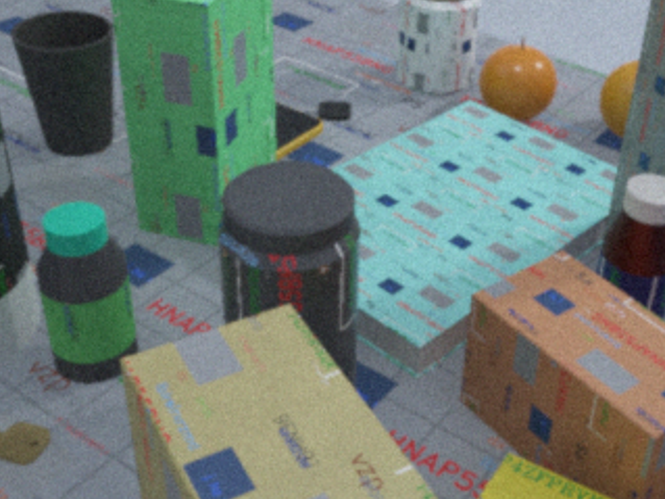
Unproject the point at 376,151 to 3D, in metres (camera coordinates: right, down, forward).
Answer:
(0.032, -0.070, 0.707)

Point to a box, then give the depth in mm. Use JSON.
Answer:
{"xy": [597, 387], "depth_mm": 442}

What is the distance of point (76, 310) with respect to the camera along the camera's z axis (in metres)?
0.523

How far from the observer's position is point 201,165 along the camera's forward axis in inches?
24.39

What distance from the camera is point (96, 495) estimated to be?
493 mm

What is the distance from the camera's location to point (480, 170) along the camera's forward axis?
688 mm

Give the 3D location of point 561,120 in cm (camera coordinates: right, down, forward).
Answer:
(18.8, -10.6, 79.7)

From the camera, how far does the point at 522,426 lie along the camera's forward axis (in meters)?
0.499

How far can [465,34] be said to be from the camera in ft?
2.609

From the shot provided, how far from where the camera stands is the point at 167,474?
318 mm

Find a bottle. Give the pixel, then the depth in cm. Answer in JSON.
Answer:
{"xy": [645, 243], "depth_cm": 51.9}

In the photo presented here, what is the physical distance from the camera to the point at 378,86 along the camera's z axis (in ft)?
2.753
